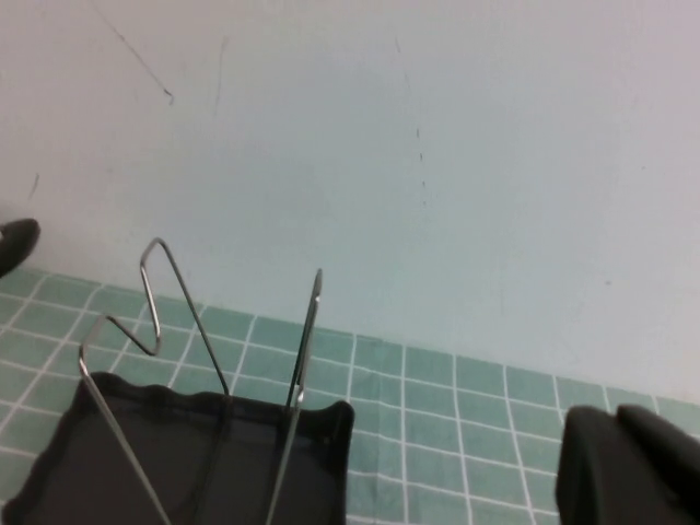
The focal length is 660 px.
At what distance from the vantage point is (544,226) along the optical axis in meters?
0.546

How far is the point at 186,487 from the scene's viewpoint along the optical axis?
0.450 meters

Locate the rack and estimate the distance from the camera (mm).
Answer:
(329, 432), 492 mm

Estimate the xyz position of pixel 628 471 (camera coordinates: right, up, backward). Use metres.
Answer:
(0.038, -0.026, -0.090)

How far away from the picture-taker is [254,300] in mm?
615

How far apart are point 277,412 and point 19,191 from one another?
0.303m

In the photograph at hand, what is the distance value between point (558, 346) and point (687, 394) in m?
0.135

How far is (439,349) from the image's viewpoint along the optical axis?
2.054 ft

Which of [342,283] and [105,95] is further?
[342,283]

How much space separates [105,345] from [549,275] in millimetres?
377

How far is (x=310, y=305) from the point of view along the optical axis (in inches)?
24.02

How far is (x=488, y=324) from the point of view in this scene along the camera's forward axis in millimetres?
606

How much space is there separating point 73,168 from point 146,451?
0.822 ft

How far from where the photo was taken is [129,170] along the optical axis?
1.835ft

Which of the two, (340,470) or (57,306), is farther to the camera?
(57,306)

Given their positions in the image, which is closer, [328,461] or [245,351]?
[328,461]

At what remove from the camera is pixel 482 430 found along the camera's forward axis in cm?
55.0

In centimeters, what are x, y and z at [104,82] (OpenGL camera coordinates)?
(-19.0, 15.1, -52.1)
